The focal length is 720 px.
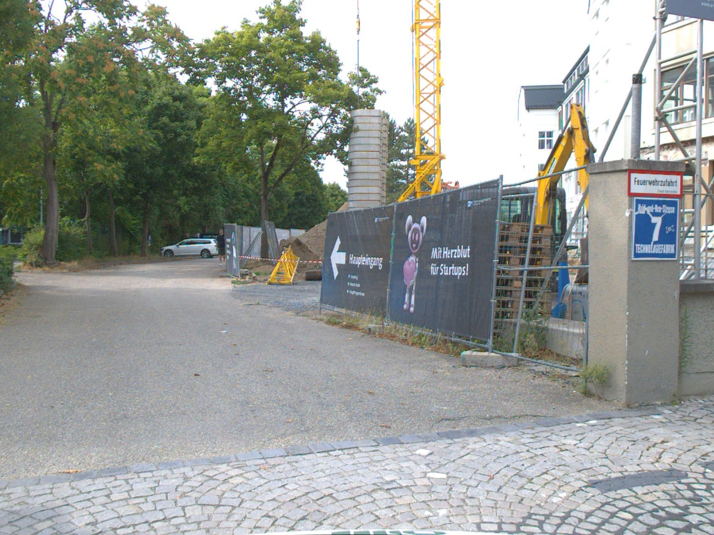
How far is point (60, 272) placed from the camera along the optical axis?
94.5 feet

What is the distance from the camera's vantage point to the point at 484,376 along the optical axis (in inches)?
303

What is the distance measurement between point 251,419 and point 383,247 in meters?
6.22

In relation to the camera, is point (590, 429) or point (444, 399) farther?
point (444, 399)

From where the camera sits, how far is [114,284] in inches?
928

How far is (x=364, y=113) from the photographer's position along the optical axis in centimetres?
3008

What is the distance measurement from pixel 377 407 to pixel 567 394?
1870mm

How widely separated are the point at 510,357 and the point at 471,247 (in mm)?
1479

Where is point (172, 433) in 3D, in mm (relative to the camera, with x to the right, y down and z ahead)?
(-1399, 1204, 5467)

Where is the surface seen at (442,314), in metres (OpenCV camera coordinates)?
(1.13, 0.59, 9.54)

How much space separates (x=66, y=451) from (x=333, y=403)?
2.36 meters

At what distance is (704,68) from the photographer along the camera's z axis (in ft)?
23.1

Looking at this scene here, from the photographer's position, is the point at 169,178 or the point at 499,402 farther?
the point at 169,178

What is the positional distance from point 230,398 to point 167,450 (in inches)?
65.6

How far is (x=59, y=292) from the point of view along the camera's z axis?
2005 cm

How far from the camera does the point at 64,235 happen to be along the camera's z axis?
108 ft

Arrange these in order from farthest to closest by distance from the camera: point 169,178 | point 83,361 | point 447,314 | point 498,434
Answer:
point 169,178 > point 447,314 > point 83,361 > point 498,434

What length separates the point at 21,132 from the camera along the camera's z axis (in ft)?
60.6

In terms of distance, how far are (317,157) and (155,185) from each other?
15898 millimetres

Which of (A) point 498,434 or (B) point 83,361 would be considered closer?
(A) point 498,434

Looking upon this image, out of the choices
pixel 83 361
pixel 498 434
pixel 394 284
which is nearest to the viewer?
pixel 498 434

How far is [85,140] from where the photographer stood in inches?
1150

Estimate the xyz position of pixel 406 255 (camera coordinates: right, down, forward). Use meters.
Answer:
(0.74, -0.18, 10.82)
